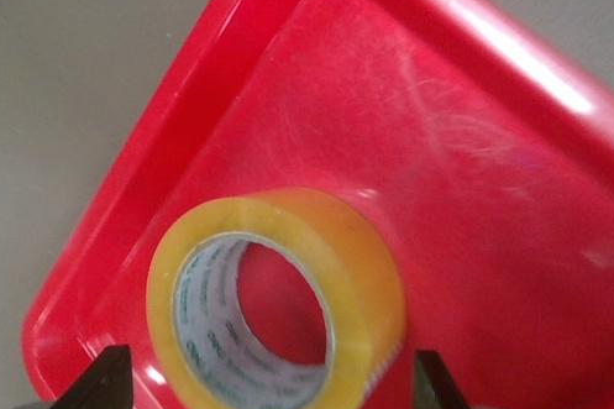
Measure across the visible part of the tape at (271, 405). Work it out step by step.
Physical size: about 12.2 cm
Edges: (153, 344), (403, 304)
Size in the image = sqrt((403 - 153)^2 + (344 - 304)^2) = 253 px
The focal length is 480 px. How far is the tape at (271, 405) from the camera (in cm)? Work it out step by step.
Depth = focal length * physical size / size in the image = 480 * 12.2 / 253 = 23.1 cm
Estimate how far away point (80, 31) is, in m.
0.301
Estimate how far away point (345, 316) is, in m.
0.187
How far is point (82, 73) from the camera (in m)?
0.304
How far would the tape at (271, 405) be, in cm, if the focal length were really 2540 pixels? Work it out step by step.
Depth = focal length * physical size / size in the image = 2540 * 12.2 / 253 = 122.5 cm
